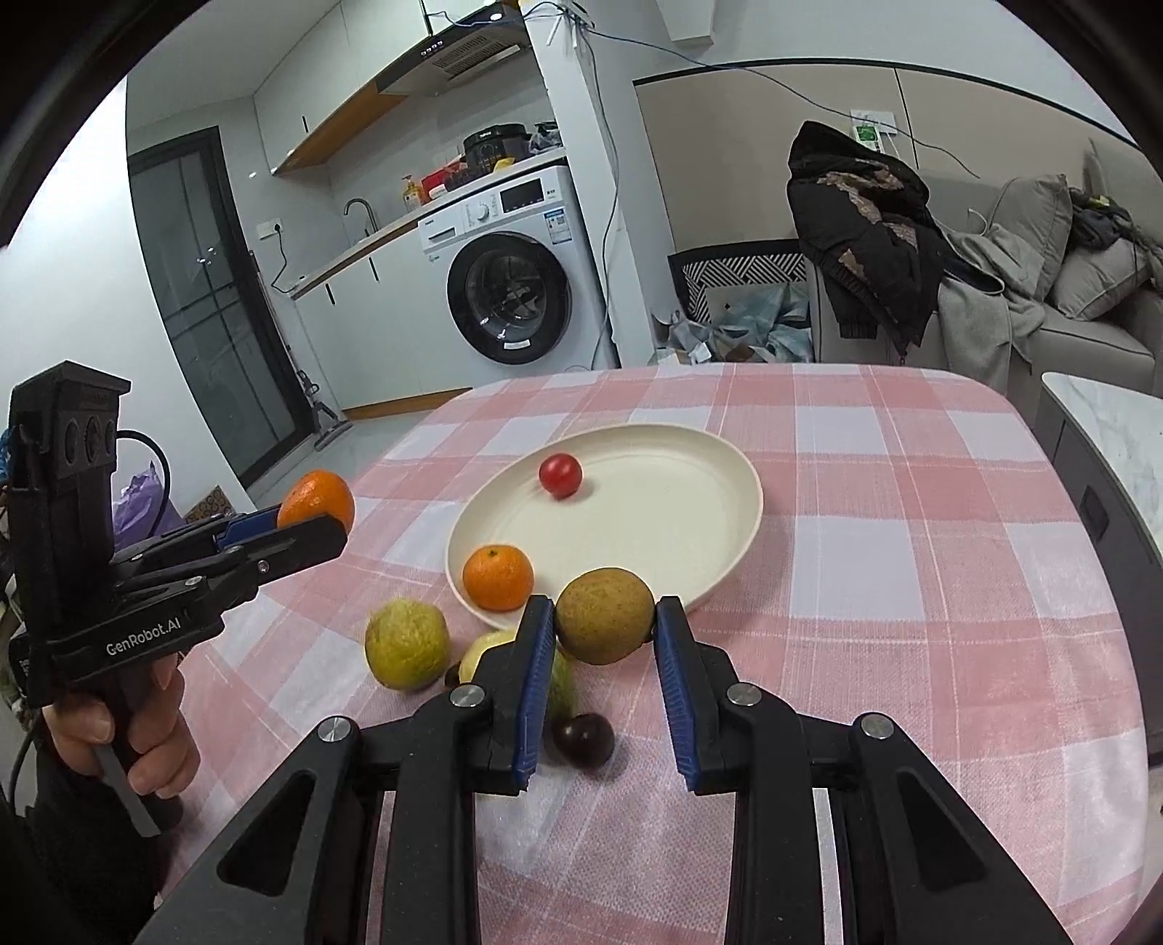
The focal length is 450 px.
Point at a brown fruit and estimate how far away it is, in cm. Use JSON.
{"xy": [608, 605], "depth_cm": 11.3}
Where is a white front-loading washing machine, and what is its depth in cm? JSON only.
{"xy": [510, 254], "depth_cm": 124.1}
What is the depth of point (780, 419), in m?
0.349
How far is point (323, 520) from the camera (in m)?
0.156
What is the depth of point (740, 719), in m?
0.073
